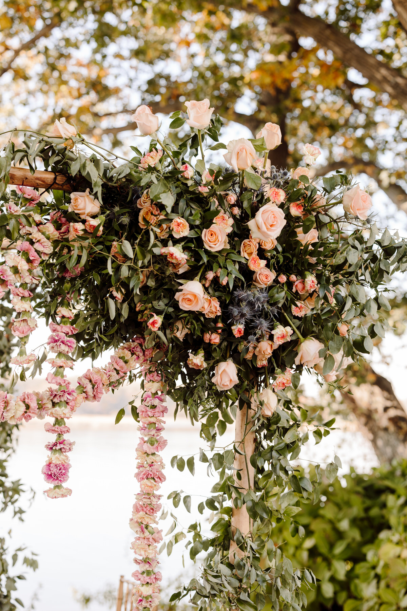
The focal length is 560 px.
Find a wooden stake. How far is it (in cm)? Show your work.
Position in the image: (245, 473)
Endpoints: (233, 562), (246, 404)
Size in the image = √((246 − 233)² + (562 − 404)²) = 159 px
Physical size ≈ 63.9 cm
Depth = focal length × physical size / size in the image = 560 × 63.9 / 159 = 225.1 cm
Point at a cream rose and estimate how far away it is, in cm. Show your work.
Position in the image: (267, 222)
Endpoints: (253, 237), (280, 209)
Size in the image = √((280 − 253)² + (237 − 209)²) = 39 px
Physical size ≈ 13.5 cm
Depth = focal length × physical size / size in the image = 560 × 13.5 / 39 = 193.8 cm
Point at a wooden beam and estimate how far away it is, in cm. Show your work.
Position in the image: (39, 179)
Endpoints: (10, 174), (71, 184)
Size in the image = √((71 − 10)² + (184 − 174)²) = 62 px
Physical size ≈ 21.0 cm
Depth = focal length × physical size / size in the image = 560 × 21.0 / 62 = 189.7 cm
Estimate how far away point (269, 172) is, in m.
2.177
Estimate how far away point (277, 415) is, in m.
2.141
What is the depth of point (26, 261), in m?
1.888
